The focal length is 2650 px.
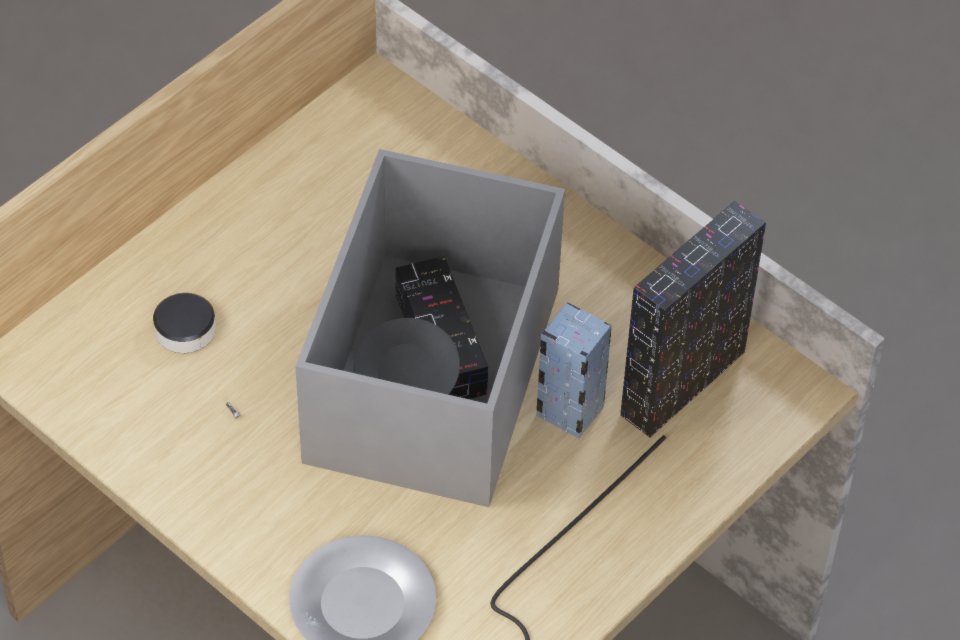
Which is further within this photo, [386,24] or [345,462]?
[386,24]

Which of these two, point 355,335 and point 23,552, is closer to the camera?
point 355,335

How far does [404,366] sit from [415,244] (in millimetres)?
236

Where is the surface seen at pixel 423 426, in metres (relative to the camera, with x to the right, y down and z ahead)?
(-0.072, 0.137, 3.398)

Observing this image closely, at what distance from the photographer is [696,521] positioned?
3500 mm

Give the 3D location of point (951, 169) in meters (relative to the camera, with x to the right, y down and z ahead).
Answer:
(0.849, -0.271, 4.766)

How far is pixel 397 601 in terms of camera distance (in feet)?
11.195

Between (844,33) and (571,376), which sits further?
(844,33)

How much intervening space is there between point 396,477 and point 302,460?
0.131m

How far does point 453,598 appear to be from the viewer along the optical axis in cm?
342.1

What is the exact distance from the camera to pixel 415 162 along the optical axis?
3579 millimetres

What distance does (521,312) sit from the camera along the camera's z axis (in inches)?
134.94

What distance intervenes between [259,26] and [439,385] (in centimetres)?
59.4

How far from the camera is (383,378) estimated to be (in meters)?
3.548

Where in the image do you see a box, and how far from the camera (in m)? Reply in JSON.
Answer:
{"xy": [691, 318], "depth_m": 3.438}

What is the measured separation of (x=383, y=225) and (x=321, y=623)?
60.6 centimetres

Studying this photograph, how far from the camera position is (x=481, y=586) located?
3433mm

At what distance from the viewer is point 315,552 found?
344.1 cm
